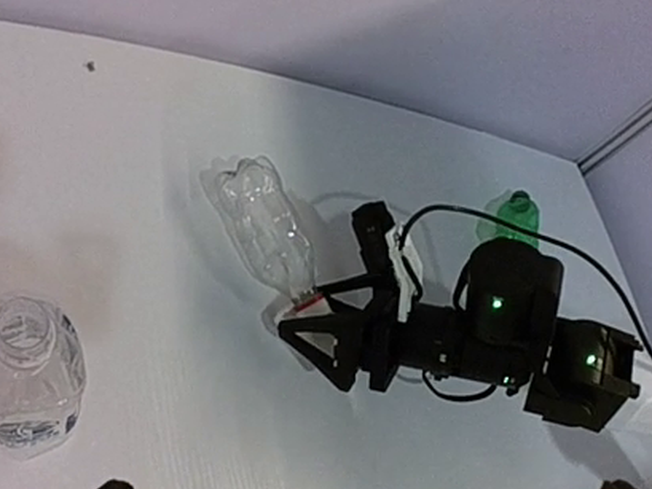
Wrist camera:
Q: What distance is pixel (400,115) from the camera at?
[1] 75.8 cm
[2] 331.1 cm
[3] 158.4 cm
A: [1] 75.8 cm
Q: How far away from the viewer does pixel (45,31) sit?
[1] 52.1 cm
[2] 34.5 cm
[3] 78.8 cm
[4] 22.8 cm
A: [1] 52.1 cm
Q: Which of these is closer to the viewer: pixel (432,7) or pixel (651,351)?
[1] pixel (651,351)
[2] pixel (432,7)
A: [1] pixel (651,351)
Q: Verify: pixel (439,269) has smaller depth from the camera than pixel (118,340).
[1] Yes
[2] No
A: [2] No
Q: Say whether pixel (333,357) is located less than 20 cm from the camera that shot this.
[1] Yes
[2] No
A: [2] No
Q: From pixel (45,31), how far is pixel (333,357)?
[1] 46.8 cm
[2] 29.2 cm
A: [1] 46.8 cm
